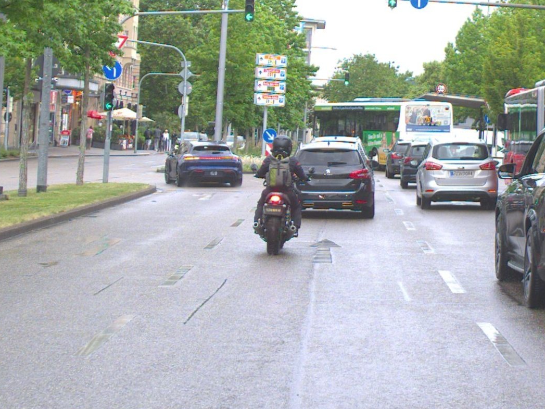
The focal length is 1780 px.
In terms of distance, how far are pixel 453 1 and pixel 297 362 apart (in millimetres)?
43967

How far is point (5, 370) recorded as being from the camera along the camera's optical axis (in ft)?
38.9

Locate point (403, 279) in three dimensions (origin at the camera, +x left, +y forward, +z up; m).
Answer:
(-1.46, 20.00, -0.83)

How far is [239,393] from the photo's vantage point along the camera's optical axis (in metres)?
10.9

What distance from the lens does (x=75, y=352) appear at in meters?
13.0

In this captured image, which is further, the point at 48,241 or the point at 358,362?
the point at 48,241

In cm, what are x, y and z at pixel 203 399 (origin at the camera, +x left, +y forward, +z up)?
(41, 1056, -114)

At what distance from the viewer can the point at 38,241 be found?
25.4 m

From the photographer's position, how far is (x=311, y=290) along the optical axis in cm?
1841

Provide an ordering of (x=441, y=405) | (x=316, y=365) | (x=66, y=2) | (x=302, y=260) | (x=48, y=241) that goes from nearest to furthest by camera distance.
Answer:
(x=441, y=405) → (x=316, y=365) → (x=302, y=260) → (x=48, y=241) → (x=66, y=2)

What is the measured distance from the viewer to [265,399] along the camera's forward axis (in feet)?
34.7

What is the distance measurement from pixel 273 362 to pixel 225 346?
0.89 m

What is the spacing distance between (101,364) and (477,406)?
291cm

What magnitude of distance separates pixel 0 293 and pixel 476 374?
6.65m

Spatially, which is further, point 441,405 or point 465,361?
point 465,361

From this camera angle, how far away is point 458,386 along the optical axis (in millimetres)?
11322

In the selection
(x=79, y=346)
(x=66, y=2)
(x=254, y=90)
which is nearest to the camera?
(x=79, y=346)

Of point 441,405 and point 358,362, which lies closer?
point 441,405

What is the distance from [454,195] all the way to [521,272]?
1925 cm

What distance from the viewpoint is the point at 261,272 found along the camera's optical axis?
67.1ft

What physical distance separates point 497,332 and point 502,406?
4160 mm

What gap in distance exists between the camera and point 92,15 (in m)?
38.4

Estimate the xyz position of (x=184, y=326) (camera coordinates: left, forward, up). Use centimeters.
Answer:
(72, 1461, -99)
